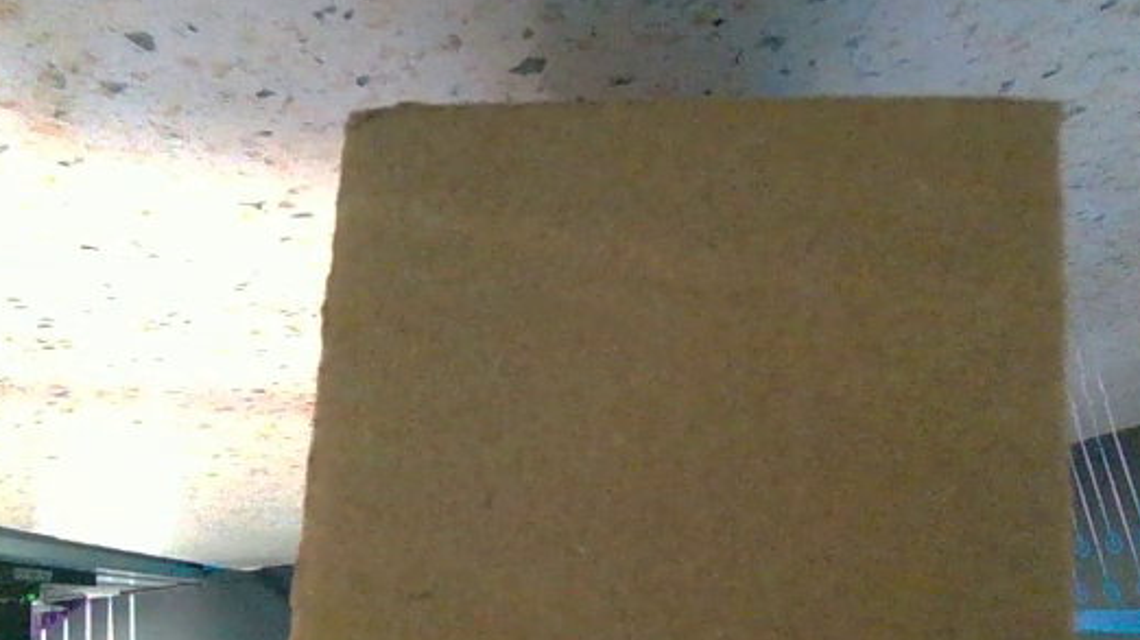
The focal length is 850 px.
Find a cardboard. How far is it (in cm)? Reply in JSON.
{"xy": [684, 584], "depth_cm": 5.5}
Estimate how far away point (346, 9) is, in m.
0.08
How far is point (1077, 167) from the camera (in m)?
0.15
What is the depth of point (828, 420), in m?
0.06
